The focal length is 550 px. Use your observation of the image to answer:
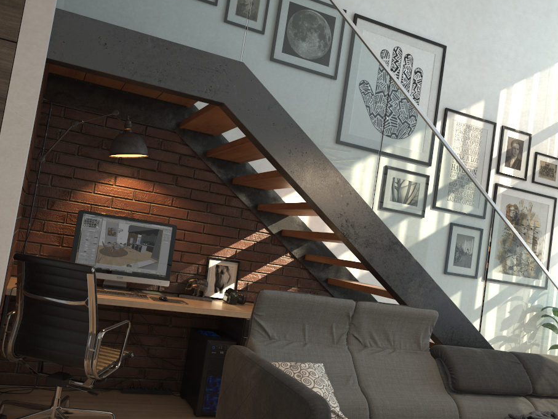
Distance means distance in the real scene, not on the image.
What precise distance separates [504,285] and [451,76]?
2263mm

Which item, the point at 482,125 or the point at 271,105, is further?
the point at 482,125

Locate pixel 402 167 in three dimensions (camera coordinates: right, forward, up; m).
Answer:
(0.84, 3.71, 0.29)

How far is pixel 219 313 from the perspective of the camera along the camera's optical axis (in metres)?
3.76

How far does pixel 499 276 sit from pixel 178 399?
2.55 metres

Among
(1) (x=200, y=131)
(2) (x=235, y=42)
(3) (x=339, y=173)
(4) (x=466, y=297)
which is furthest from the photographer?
(1) (x=200, y=131)

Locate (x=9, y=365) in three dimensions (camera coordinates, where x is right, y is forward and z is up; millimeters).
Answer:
(-1877, 3760, -1084)

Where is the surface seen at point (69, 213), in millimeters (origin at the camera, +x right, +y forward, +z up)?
(-1522, 3922, -31)

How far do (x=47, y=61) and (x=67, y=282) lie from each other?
116cm

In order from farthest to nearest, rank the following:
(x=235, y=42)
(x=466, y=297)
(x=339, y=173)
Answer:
1. (x=466, y=297)
2. (x=339, y=173)
3. (x=235, y=42)

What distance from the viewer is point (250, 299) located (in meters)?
4.50

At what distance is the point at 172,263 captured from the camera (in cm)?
423

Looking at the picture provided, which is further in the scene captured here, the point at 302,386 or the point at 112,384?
the point at 112,384

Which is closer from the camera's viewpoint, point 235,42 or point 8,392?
point 235,42

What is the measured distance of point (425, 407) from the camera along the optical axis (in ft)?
10.5

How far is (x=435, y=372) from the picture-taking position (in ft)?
11.4

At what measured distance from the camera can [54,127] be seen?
3.89m

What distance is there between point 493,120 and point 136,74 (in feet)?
13.0

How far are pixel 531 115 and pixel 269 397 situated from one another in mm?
4667

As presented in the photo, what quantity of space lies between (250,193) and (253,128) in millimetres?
1317

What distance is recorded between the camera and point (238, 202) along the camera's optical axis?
446 cm

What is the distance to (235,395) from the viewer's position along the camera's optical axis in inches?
111

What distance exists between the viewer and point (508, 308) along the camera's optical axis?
4100 mm
